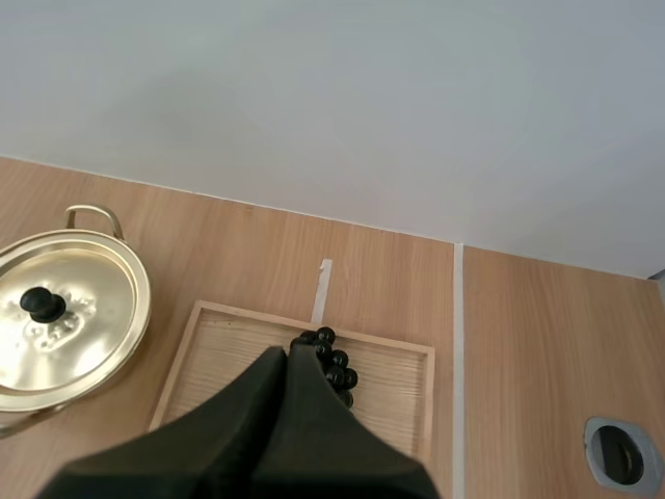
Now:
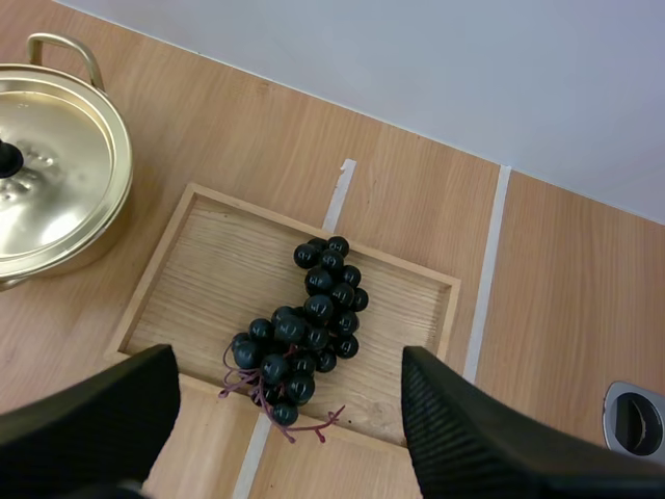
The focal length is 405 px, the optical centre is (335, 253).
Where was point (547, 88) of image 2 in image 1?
[470, 185]
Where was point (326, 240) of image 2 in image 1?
[315, 331]
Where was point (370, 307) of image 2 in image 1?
[361, 383]
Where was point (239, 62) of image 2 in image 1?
[226, 195]
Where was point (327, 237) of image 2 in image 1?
[316, 329]
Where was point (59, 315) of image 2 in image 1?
[94, 432]
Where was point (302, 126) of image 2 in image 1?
[284, 237]
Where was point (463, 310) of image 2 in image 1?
[443, 373]
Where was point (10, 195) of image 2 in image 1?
[57, 335]
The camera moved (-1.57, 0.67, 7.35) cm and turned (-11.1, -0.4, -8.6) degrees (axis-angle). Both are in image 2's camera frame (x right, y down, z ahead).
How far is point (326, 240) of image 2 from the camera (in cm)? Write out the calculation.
In image 1: (315, 331)
Lens distortion: small
Corrected for the turn = (315, 331) rotated by (11.1, 0.4, 8.6) degrees = (313, 248)
Parallax in x = 313 - 326 = -13 px
Pixels from centre = 313 - 335 = -22 px
Depth = (focal length * move right - pixels from centre * move ahead) / parallax = (405 * (-1.57) - (-22) * 7.35) / (-13) = (-635.85 - (-161.7)) / (-13) = -474.15 / (-13) = 36.5 cm
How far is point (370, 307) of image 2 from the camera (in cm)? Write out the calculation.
In image 1: (361, 383)
Lens distortion: small
Corrected for the turn = (361, 383) rotated by (11.1, 0.4, 8.6) degrees = (350, 303)
Parallax in x = 350 - 370 = -20 px
Pixels from centre = 350 - 335 = 15 px
Depth = (focal length * move right - pixels from centre * move ahead) / parallax = (405 * (-1.57) - 15 * 7.35) / (-20) = (-635.85 - 110.25) / (-20) = -746.1 / (-20) = 37.3 cm
